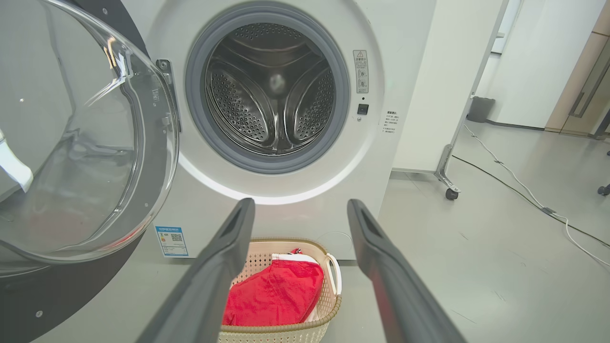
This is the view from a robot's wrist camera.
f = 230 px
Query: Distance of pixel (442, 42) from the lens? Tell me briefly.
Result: Around 90.3 cm.
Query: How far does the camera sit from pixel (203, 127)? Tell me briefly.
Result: 48.2 cm or so.
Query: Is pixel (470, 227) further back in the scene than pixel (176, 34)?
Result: yes
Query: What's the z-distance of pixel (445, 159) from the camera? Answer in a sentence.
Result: Its depth is about 118.6 cm.
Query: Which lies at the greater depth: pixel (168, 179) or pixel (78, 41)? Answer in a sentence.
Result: Pixel (168, 179) is the farther one.
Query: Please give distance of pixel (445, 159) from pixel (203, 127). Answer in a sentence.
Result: It's about 116.5 cm.
